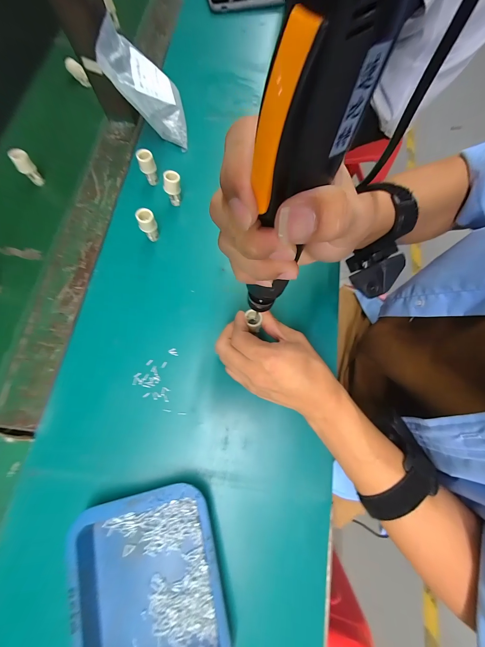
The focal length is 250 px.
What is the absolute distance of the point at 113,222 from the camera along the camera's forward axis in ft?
1.096

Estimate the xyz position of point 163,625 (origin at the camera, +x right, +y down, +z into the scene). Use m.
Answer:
(-0.068, 0.261, 0.220)

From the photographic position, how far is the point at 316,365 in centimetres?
23.7

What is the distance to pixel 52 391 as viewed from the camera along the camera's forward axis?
272mm

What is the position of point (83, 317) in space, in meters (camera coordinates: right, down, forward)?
(-0.185, -0.007, 0.297)

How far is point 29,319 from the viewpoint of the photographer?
0.982ft

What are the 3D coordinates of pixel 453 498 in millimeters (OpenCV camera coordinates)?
(191, 159, 231)

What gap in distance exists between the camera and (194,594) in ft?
0.742

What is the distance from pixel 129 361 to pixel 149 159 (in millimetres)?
253

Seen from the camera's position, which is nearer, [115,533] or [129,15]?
[115,533]

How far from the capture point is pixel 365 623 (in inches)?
18.83

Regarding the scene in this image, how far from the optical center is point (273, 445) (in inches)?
10.51

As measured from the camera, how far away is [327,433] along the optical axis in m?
0.246

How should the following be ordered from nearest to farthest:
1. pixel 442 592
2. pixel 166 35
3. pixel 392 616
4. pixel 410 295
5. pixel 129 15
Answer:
1. pixel 442 592
2. pixel 410 295
3. pixel 166 35
4. pixel 129 15
5. pixel 392 616

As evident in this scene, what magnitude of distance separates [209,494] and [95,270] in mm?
284

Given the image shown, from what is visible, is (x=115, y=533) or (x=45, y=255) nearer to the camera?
(x=115, y=533)

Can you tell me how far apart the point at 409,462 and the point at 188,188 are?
1.350ft

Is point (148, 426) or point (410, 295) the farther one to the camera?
point (410, 295)

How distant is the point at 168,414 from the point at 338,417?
172mm

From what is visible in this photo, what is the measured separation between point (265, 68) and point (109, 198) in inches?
13.91

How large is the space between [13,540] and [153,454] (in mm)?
137

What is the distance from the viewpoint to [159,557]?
0.233 m

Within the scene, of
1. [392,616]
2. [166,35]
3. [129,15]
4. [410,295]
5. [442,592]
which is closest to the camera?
[442,592]
